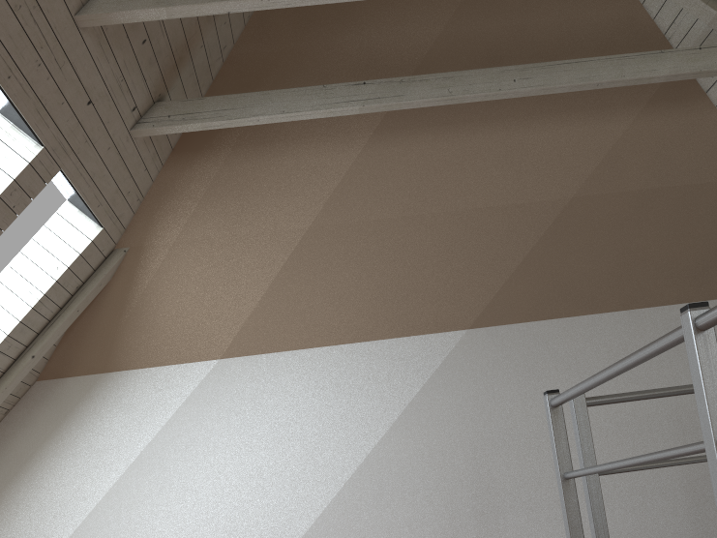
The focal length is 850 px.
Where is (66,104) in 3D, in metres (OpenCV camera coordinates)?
(-0.78, -0.43, 2.37)

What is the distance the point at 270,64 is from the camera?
3.05m

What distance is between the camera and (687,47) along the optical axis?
2918mm

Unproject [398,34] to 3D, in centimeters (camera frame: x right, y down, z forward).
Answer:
(13, -79, 306)

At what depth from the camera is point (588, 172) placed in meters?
3.30

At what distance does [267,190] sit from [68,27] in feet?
3.63

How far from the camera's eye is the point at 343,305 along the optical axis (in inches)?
132

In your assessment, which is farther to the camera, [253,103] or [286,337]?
[286,337]

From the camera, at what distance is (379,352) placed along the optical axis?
3.41 m

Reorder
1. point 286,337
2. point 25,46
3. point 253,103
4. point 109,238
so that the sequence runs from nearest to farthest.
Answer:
point 25,46 → point 253,103 → point 109,238 → point 286,337

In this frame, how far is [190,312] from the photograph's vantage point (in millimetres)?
3299

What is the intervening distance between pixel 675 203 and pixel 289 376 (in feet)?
5.41

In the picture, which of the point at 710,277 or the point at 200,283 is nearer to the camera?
the point at 200,283

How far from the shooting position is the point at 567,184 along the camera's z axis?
330 centimetres

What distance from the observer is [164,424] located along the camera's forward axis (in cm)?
329

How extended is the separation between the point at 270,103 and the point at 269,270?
0.72 metres

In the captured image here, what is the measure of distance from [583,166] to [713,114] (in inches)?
19.9

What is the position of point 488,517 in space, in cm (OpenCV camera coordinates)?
(51, 97, 323)

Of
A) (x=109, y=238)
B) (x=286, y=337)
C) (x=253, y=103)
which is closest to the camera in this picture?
(x=253, y=103)

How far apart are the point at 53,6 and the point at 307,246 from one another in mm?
1385

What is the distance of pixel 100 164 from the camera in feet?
8.94

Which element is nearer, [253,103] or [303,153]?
[253,103]

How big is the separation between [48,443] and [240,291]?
3.14 ft
